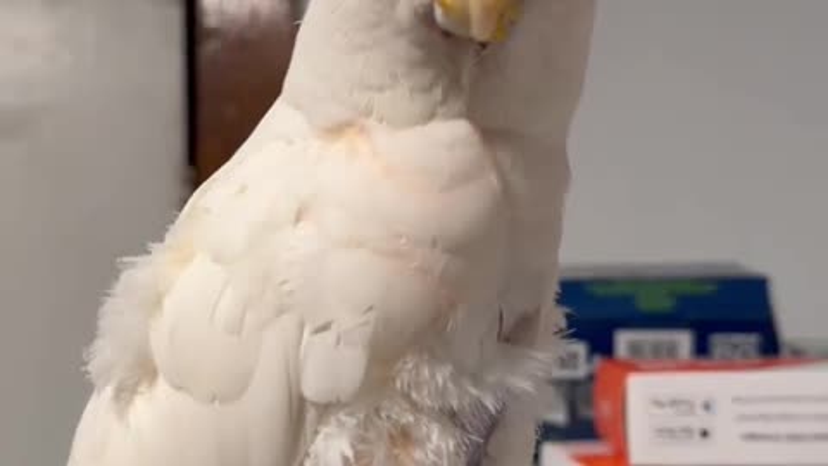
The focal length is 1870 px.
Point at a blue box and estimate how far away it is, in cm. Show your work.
Pixel: (654, 327)
Opposite edges: (559, 363), (768, 283)
Span in the image = √((768 - 559)² + (363 - 283)²) = 224 px
Physical span ≈ 12.9 cm
Distance from the camera = focal length · physical span / span in the image = 1870 · 12.9 / 224 = 107.7 cm
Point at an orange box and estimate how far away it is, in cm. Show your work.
Pixel: (620, 385)
Opposite edges: (595, 406), (813, 361)
Span in the image = √((813 - 595)² + (406 - 361)²) = 223 px
Physical span ≈ 11.6 cm
Distance from the camera = focal length · physical span / span in the image = 1870 · 11.6 / 223 = 97.3 cm
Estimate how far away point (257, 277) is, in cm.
67.1
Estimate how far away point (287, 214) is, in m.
0.67
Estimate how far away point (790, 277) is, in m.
1.16
